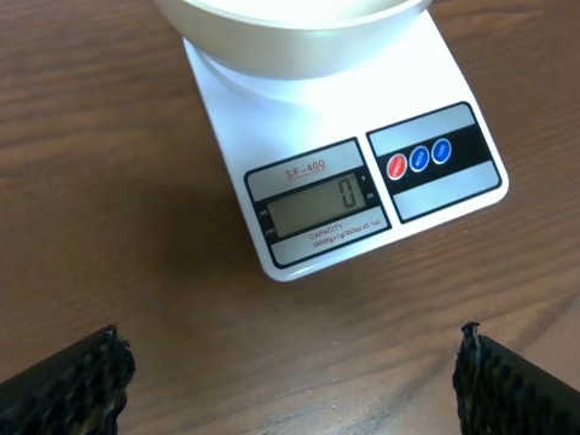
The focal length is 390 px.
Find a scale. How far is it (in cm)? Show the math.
Position in the image: (359, 150)
Edge pixels: (226, 165), (463, 78)
Apparent span = √((463 - 226)² + (165 - 78)²) = 252 px
Actual span ≈ 15.0 cm
Distance from the camera = focal length × actual span / apparent span = 390 × 15.0 / 252 = 23.2 cm
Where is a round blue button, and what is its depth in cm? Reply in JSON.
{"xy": [442, 146], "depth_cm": 22.6}
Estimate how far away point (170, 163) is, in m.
0.233
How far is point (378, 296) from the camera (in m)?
0.221
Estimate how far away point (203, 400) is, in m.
0.202
